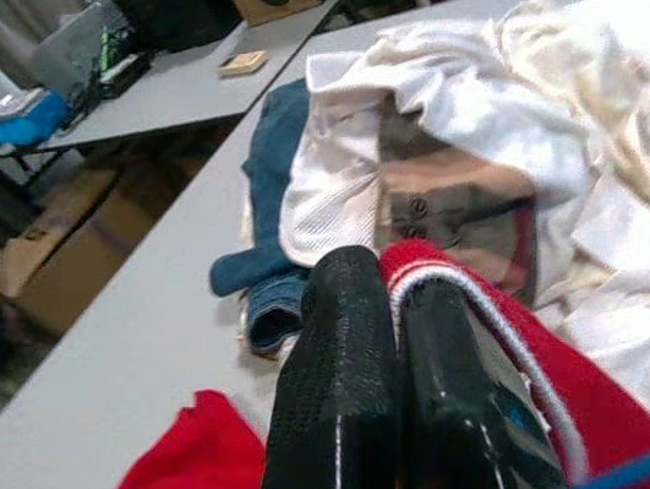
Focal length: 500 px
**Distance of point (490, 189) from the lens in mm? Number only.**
266

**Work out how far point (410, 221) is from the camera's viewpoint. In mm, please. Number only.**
271

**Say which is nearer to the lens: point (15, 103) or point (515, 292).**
point (515, 292)

